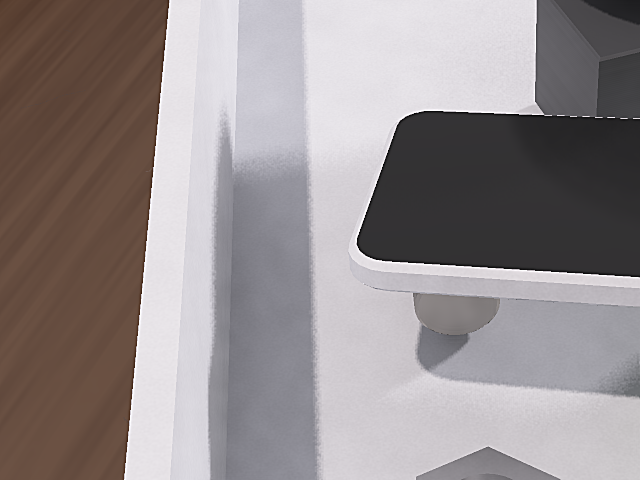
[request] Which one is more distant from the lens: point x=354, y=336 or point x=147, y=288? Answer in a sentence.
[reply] Seen from the camera, of point x=354, y=336 and point x=147, y=288 the further one is point x=354, y=336.
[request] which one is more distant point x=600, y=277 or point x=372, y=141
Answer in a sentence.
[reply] Of point x=600, y=277 and point x=372, y=141, the camera is farther from point x=372, y=141.
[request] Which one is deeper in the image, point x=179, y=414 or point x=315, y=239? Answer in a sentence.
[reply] From the camera's viewpoint, the farther of point x=315, y=239 and point x=179, y=414 is point x=315, y=239.
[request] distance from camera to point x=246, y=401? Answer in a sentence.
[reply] The distance between the camera and point x=246, y=401 comes out to 14.9in.
